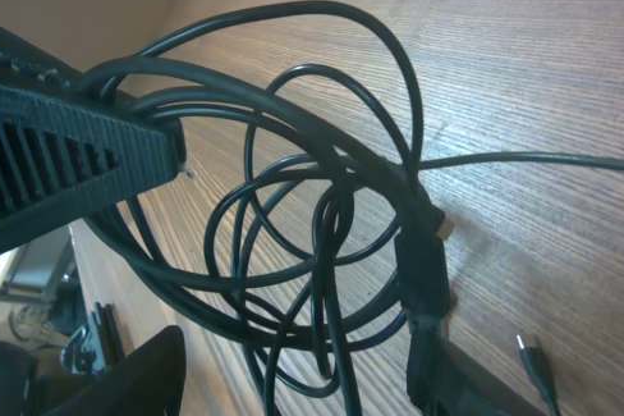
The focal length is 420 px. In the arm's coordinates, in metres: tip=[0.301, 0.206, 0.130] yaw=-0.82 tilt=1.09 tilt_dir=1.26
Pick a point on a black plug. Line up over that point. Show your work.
Black plug: at (532, 355)
Spot straight below the gripper: (517, 373)
Error right in the picture ≈ 0.009 m
Error up in the picture ≈ 0.007 m
Picture right, in the arm's axes = (cos(yaw), sin(yaw)) = (cos(-0.82), sin(-0.82)) = (0.682, -0.731)
Picture up, in the arm's axes = (-sin(yaw), cos(yaw)) = (0.731, 0.682)
Move = error right * picture right + error up * picture up = 0.009 * (0.682, -0.731) + 0.007 * (0.731, 0.682) = (0.011, -0.002) m
Target = tip + move = (0.301, 0.206) + (0.011, -0.002) = (0.312, 0.204) m
Distance to move = sqrt(0.011^2 + (-0.002)^2) = 0.011 m
Already lined up (within 0.02 m)? 0.011 < 0.02, so yes
